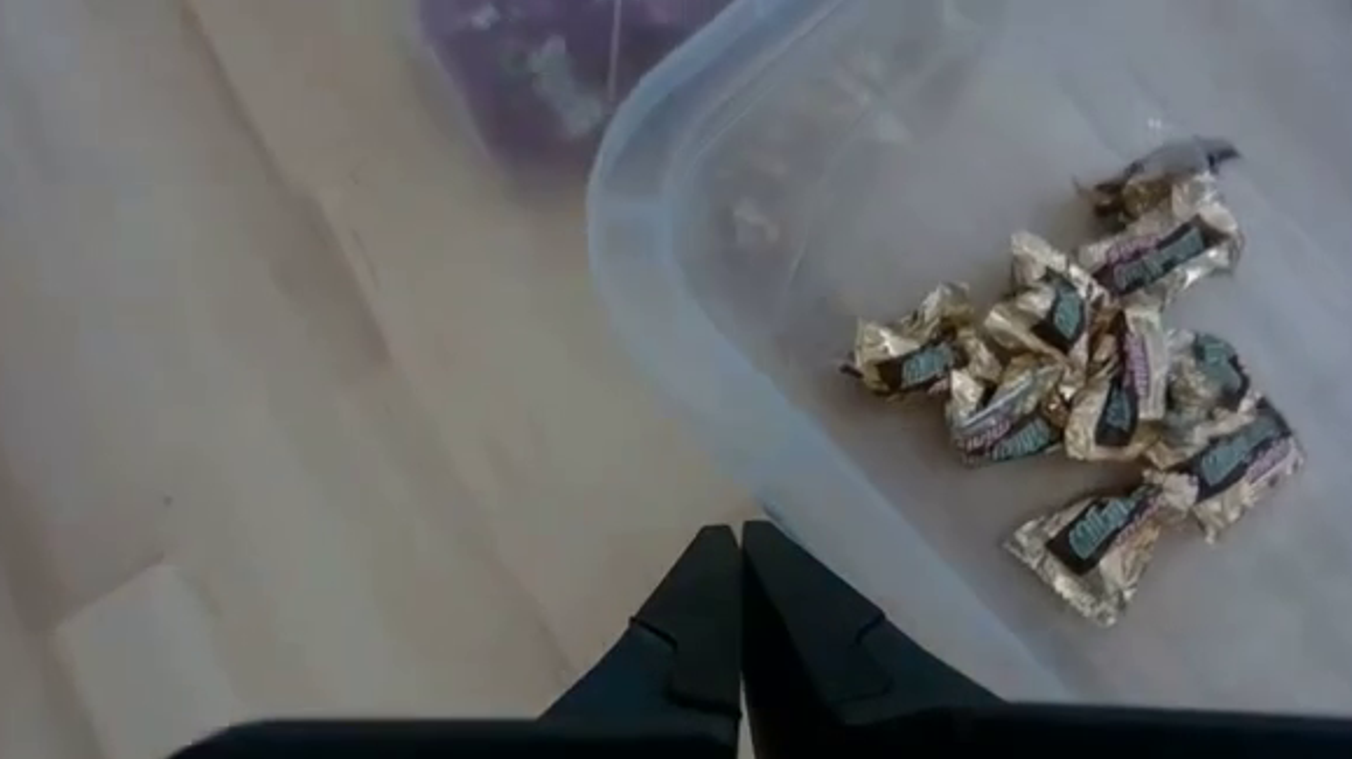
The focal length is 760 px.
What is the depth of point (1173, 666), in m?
0.233
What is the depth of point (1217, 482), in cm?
24.4
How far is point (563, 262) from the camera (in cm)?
26.0
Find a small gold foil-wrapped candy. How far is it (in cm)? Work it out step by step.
Position in the image: (1178, 246)
Edges: (1142, 215), (1183, 291)
Size in pixels = sqrt((1183 - 1142)^2 + (291 - 215)^2) = 86 px
True size ≈ 3.0 cm
Distance from the camera = focal length * true size / size in pixels = 760 * 3.0 / 86 = 26.5 cm
